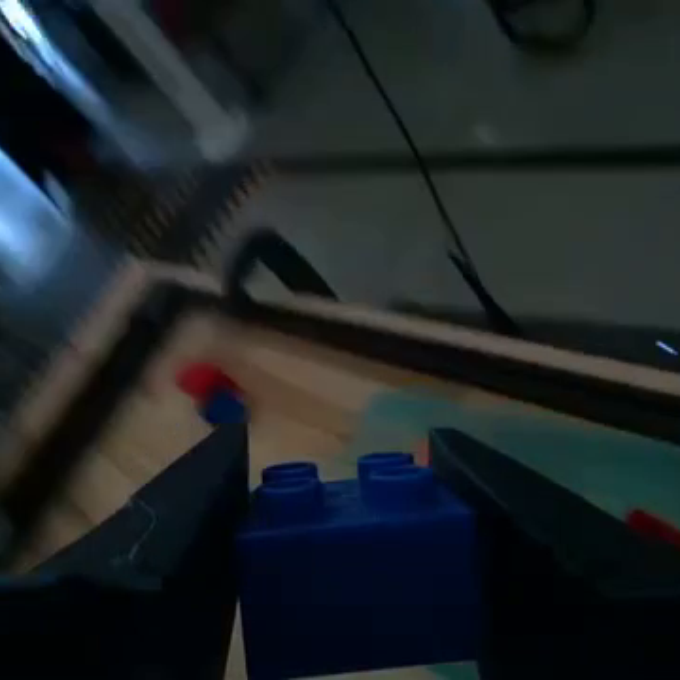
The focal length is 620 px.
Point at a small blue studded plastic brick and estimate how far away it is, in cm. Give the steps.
Pixel: (359, 554)
Endpoints: (241, 574), (476, 551)
Size in pixels = √((476 - 241)² + (574 - 551)²) = 236 px
True size ≈ 3.0 cm
Distance = focal length · true size / size in pixels = 620 · 3.0 / 236 = 7.9 cm
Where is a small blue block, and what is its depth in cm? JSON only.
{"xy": [225, 408], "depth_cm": 50.8}
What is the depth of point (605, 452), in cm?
30.8
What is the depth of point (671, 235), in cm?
135.3
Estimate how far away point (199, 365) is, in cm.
54.5
